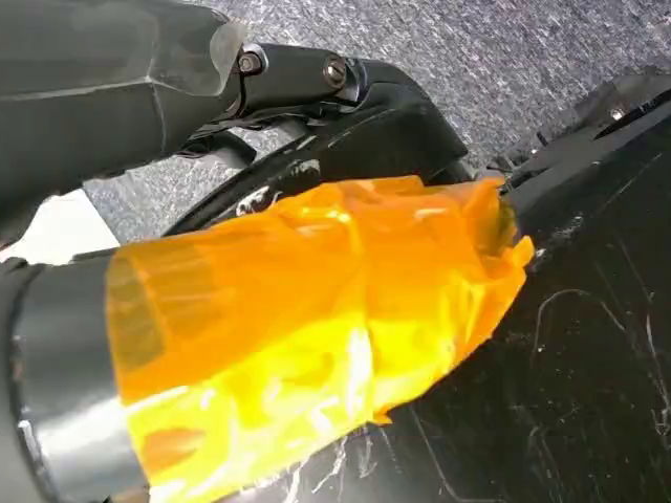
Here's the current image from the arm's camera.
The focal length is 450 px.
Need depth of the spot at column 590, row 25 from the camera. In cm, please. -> About 13.8 cm.
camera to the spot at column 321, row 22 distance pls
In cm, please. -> Close to 17.8 cm.
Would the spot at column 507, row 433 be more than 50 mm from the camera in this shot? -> No.
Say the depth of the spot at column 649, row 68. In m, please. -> Around 0.134 m.
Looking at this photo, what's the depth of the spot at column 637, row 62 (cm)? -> It's about 13.5 cm away.
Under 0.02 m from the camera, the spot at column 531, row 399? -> No.
